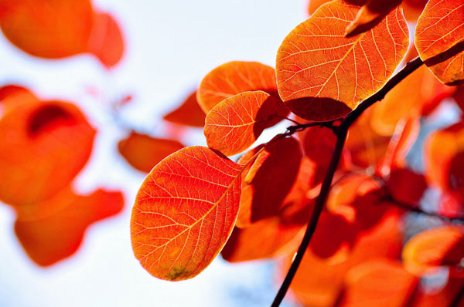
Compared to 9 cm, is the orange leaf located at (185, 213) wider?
no
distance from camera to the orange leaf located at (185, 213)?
The distance between the lens and the orange leaf located at (185, 213) is 0.250 m.
